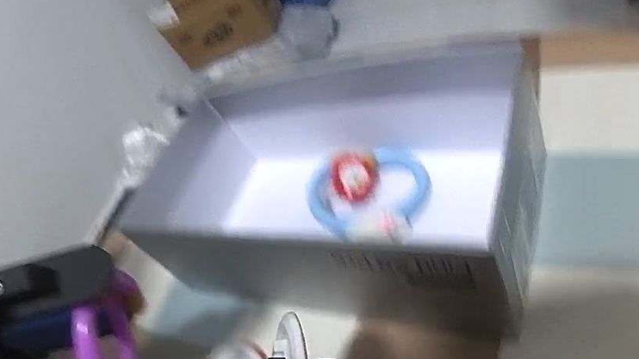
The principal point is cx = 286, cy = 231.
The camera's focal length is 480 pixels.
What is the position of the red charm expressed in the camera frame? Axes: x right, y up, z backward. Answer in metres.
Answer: (0.027, 0.039, -0.237)
